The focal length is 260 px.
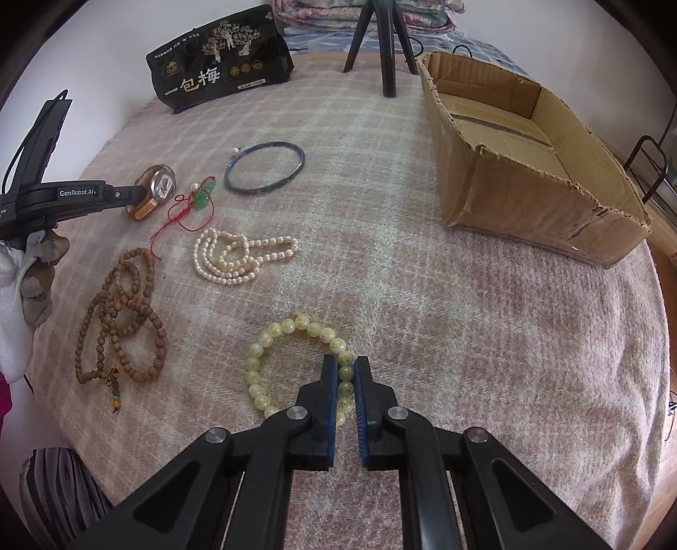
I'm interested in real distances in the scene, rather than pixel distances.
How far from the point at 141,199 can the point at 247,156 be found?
4.46 inches

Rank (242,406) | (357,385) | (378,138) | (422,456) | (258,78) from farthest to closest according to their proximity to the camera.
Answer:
(258,78), (378,138), (242,406), (357,385), (422,456)

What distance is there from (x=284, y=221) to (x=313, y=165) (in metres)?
0.060

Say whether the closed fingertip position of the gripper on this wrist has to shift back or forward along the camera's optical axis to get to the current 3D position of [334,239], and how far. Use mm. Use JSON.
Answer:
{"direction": "forward", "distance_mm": 28}

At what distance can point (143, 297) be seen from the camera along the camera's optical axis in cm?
15.3

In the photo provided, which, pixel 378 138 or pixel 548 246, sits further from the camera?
pixel 378 138

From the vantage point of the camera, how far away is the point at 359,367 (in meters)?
0.105

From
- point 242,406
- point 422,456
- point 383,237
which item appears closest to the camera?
point 422,456

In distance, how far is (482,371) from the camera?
0.383 feet

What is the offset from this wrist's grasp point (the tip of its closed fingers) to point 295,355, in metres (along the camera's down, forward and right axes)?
(-0.005, 0.001, -0.024)

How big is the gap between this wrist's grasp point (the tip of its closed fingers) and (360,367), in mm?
26

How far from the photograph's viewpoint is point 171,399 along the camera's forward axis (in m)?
0.123

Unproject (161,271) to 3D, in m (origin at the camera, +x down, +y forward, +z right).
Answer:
(-0.017, 0.161, -0.133)

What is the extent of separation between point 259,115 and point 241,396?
29.6cm

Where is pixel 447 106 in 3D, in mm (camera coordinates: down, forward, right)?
(-212, 219, 121)

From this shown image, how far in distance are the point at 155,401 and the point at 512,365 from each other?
8.34 inches

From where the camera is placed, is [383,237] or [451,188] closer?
[451,188]

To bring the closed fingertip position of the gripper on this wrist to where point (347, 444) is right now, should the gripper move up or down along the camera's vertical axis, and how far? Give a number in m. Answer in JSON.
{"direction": "down", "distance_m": 0.036}

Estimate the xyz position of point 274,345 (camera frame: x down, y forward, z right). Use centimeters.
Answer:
(2.8, 13.3, -3.5)

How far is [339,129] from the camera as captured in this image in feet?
0.698

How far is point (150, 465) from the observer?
0.343 feet

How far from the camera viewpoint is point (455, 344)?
12.4 cm

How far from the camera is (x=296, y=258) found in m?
0.154

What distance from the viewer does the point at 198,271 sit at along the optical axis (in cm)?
15.5

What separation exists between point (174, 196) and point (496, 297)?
0.890 feet

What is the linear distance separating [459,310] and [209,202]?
19.9 cm
